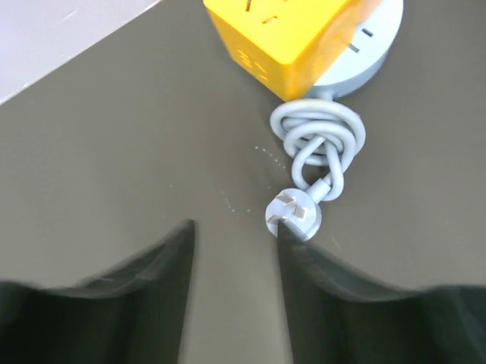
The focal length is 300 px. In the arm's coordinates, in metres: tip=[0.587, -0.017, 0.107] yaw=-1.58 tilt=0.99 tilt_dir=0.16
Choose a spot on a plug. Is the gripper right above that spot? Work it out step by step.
Plug: pixel (292, 206)
Where the gripper would land: (262, 220)
Gap right in the image: about 0.025 m
Gap up in the image: about 0.010 m
Image right, in the arm's axes = (cos(yaw), sin(yaw)) = (cos(-1.58), sin(-1.58)) = (-0.009, -1.000)
Image up, in the arm's axes = (-sin(yaw), cos(yaw)) = (1.000, -0.009)
Move = gap right * image right + gap up * image up = 0.025 * (-0.009, -1.000) + 0.010 * (1.000, -0.009) = (0.010, -0.025) m
Goal = tip + move = (0.587, -0.017) + (0.010, -0.025) = (0.597, -0.042) m
Distance to move = sqrt(0.010^2 + (-0.025)^2) = 0.027 m
Lined up (within 0.02 m)? 0.027 >= 0.02, so no
